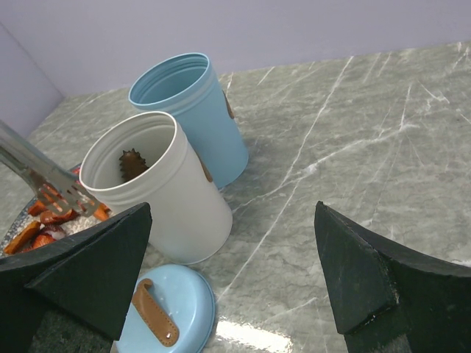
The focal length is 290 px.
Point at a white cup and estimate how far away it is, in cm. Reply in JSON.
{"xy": [192, 216], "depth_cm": 30.1}
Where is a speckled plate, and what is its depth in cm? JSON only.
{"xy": [18, 224], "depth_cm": 48.0}
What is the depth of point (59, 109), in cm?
79.4
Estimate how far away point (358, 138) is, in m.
0.396
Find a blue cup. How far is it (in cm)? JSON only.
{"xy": [193, 104], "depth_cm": 32.4}
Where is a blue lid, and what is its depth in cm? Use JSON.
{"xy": [180, 290], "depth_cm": 30.3}
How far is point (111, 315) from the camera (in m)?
0.105
